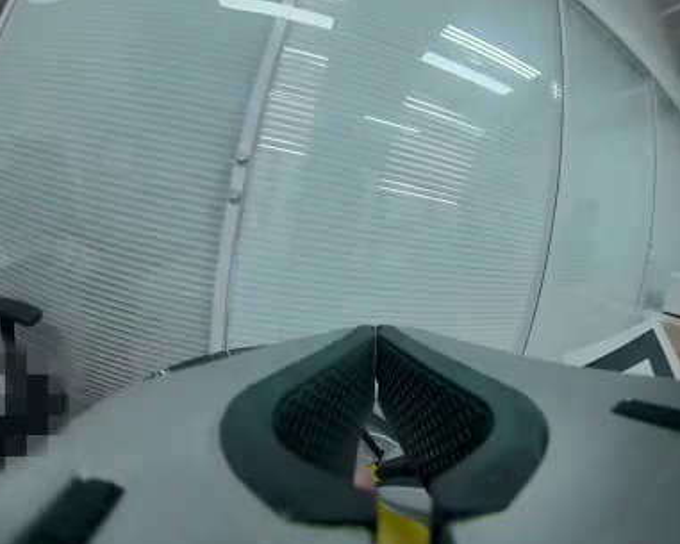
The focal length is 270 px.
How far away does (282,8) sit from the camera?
0.50 meters

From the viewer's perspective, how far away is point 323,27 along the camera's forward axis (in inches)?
21.30

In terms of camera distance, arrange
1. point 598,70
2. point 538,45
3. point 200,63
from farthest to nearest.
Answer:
point 598,70 > point 538,45 > point 200,63

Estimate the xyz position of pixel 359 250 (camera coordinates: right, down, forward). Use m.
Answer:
(0.053, -0.057, 0.737)

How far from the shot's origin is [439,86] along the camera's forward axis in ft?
2.08

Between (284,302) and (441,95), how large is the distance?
0.76 m

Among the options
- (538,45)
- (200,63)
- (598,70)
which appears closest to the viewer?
(200,63)

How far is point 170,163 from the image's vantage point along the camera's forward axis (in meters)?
0.60

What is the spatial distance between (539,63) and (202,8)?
3.909 ft

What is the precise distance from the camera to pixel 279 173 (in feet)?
2.12

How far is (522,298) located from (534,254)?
0.17 metres

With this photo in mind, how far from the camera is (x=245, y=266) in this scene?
0.70 meters

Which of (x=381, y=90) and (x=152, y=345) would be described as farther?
(x=152, y=345)

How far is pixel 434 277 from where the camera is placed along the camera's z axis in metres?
0.80

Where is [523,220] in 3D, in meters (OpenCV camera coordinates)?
(0.639, -0.151, 0.802)

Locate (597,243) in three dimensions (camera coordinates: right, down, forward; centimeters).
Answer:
(113.9, -5.3, 90.3)

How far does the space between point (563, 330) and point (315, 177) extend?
120.5 cm

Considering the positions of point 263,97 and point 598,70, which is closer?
point 263,97

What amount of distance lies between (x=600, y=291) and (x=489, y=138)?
0.99 metres

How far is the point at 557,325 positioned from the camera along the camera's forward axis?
3.164ft

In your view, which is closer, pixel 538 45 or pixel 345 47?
pixel 345 47

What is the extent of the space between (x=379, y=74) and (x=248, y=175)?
458 millimetres

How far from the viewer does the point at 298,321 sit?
76.9 cm
